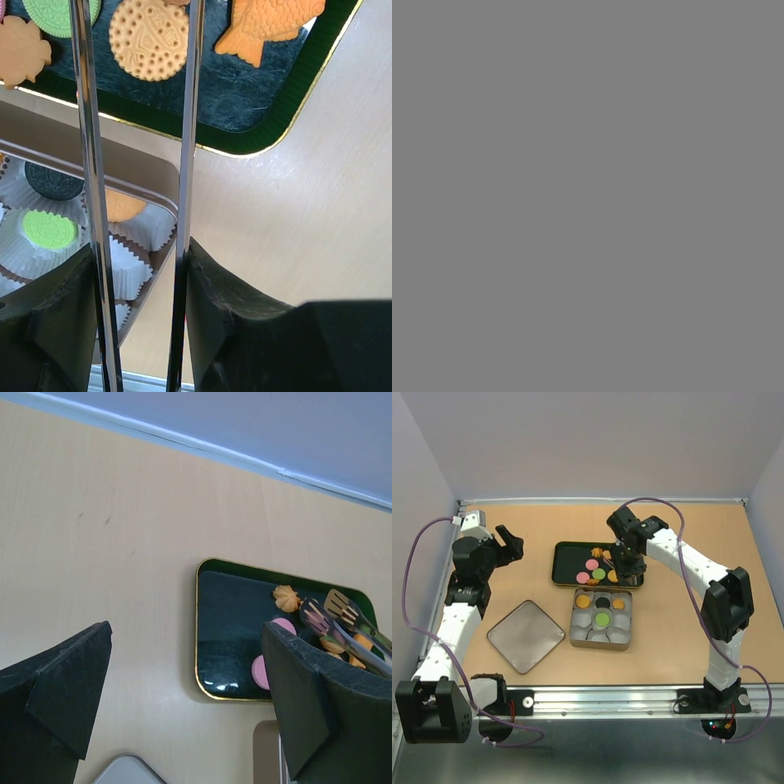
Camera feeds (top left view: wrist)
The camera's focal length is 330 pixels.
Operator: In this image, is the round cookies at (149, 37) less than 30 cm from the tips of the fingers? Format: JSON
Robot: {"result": true}
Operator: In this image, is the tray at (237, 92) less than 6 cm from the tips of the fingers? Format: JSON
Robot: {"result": false}
